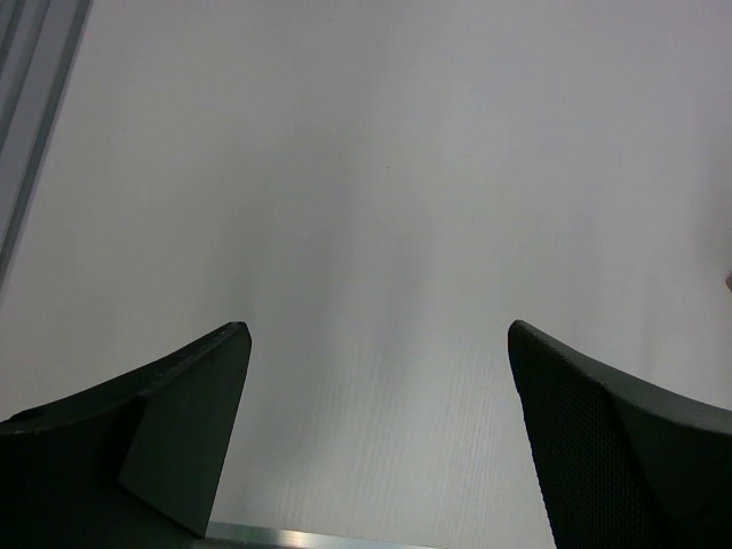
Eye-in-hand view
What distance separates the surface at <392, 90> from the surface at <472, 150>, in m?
Approx. 0.088 m
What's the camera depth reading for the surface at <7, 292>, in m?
Approx. 0.326 m
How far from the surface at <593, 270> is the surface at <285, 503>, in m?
Approx. 0.323 m
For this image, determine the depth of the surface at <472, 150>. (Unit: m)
Approx. 0.396 m
